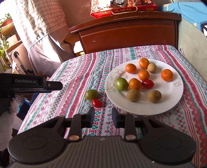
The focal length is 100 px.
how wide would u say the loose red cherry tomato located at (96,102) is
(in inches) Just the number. 0.9
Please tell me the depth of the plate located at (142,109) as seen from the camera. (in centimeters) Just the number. 16.8
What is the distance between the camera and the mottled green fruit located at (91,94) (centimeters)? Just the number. 22.7
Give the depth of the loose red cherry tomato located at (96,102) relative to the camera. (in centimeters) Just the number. 21.3
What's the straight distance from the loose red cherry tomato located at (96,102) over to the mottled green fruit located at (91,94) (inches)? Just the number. 1.0
